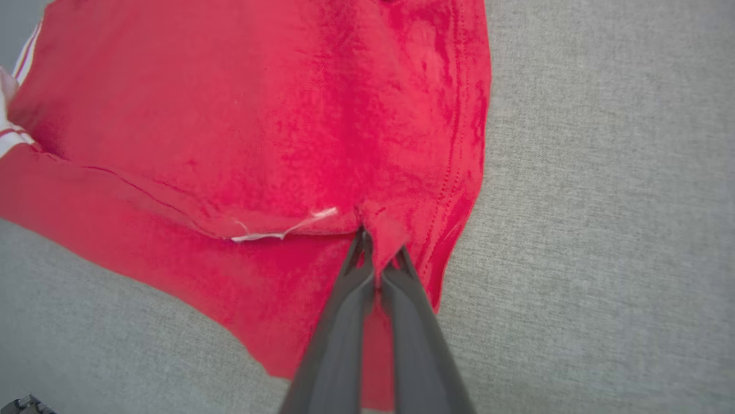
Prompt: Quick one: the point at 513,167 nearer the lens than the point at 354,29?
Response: Yes

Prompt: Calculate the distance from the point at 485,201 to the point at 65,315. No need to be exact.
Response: Approximately 27 cm.

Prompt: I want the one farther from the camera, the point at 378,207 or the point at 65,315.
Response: The point at 65,315 lies farther out.

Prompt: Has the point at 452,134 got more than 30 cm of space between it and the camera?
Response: No

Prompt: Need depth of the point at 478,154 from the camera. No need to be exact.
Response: The camera is 14 cm from the point at 478,154.

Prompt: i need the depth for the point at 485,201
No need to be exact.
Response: Somewhere near 14 cm.

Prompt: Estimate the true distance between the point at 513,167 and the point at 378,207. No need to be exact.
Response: roughly 7 cm

